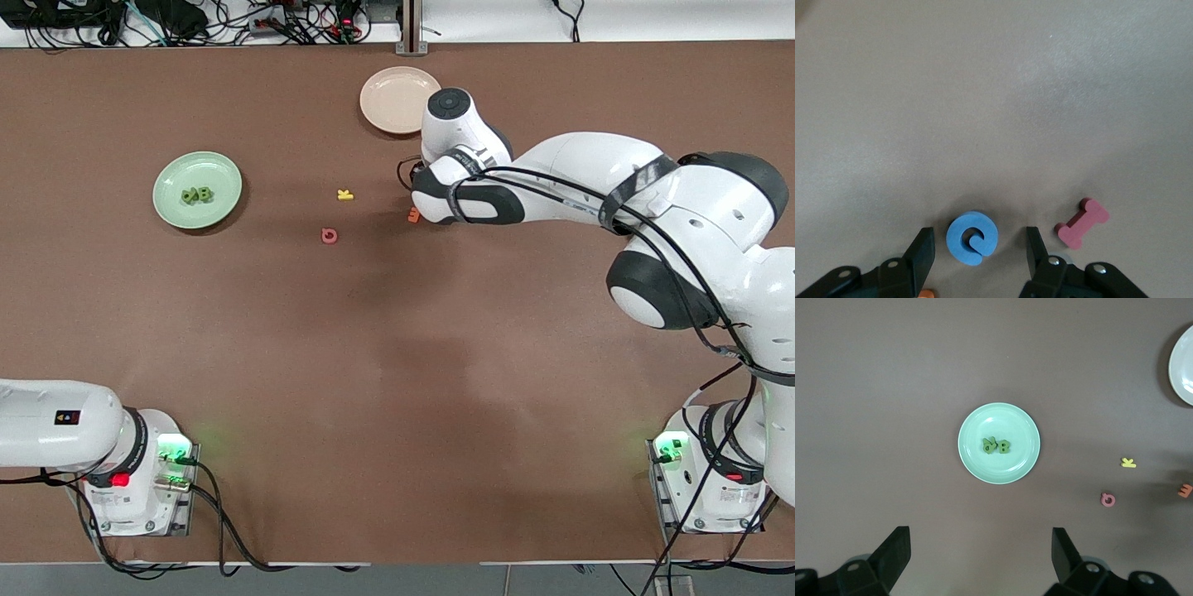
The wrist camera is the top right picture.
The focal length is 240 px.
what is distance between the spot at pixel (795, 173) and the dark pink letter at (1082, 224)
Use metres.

0.191 metres or so.

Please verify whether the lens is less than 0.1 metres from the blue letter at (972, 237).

No

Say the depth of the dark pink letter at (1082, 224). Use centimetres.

Depth: 14.7 centimetres.

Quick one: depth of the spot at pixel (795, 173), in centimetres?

Somewhere near 16.0 centimetres.

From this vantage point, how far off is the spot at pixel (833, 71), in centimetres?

The spot at pixel (833, 71) sits about 15.7 centimetres away.

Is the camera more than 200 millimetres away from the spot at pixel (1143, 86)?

No

